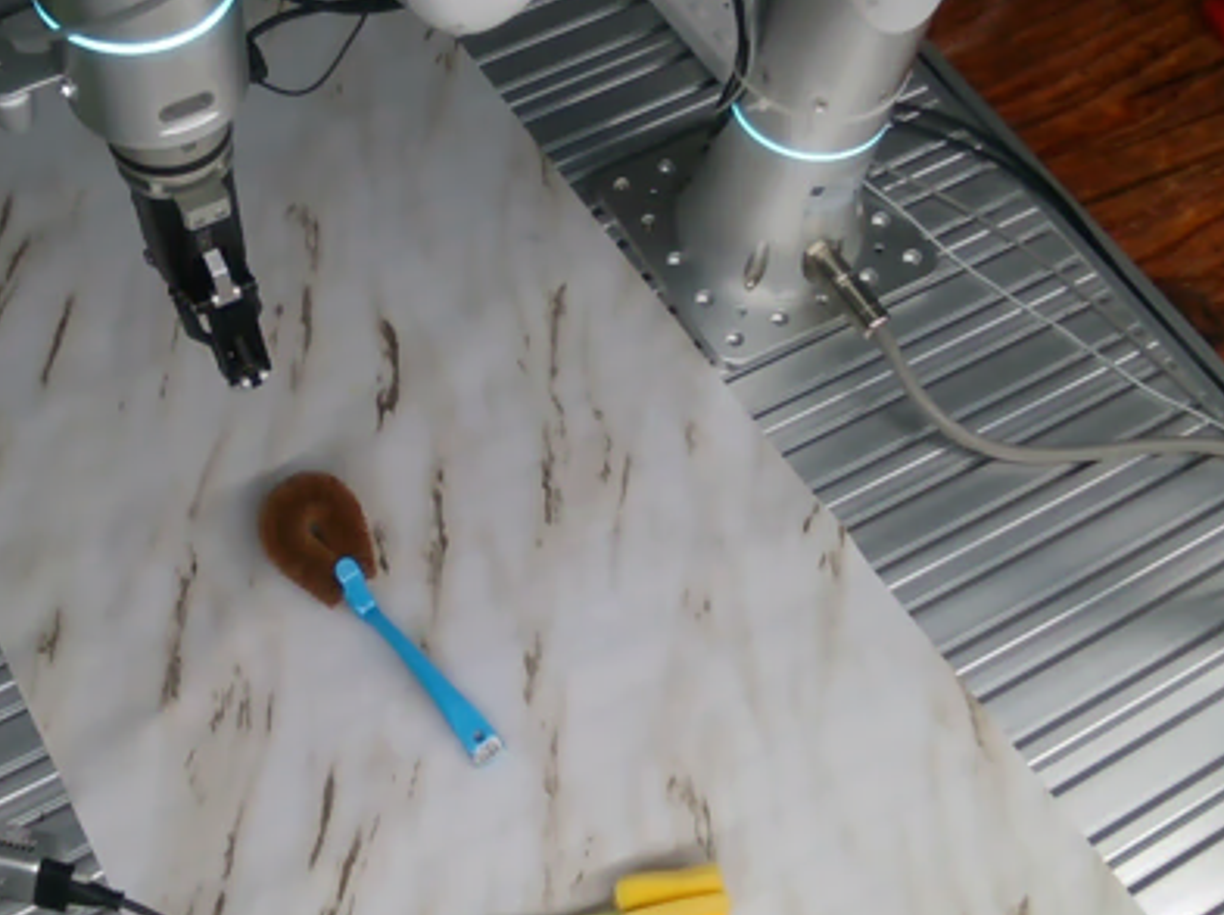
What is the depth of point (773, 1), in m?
1.007
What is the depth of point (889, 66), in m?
1.007
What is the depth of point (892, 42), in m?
0.983
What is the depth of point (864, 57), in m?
0.991
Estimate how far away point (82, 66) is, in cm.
70.0
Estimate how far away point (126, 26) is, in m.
0.667
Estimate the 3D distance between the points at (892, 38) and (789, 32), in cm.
6.9
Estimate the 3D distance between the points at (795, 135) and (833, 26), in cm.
10.6
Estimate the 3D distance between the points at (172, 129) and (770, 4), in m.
0.488
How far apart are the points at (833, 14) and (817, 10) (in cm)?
1.2
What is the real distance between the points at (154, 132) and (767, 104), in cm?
51.7
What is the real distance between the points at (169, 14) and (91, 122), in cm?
9.5
